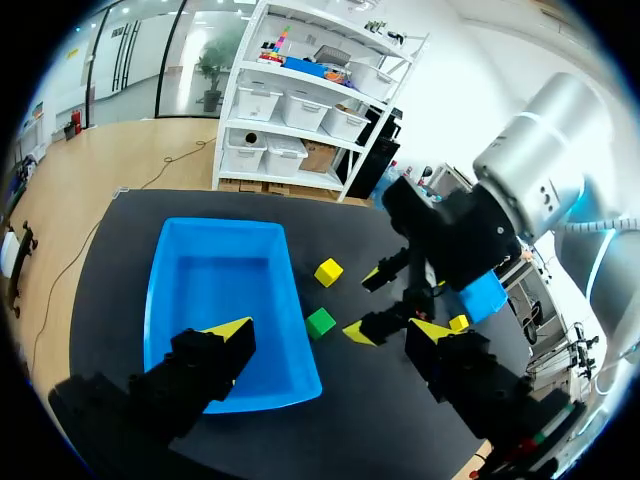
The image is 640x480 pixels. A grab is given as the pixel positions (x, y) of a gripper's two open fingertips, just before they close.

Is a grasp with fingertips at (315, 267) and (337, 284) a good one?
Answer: Yes

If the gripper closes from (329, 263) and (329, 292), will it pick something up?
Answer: Yes

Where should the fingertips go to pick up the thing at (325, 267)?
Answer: [[315, 265], [338, 286]]

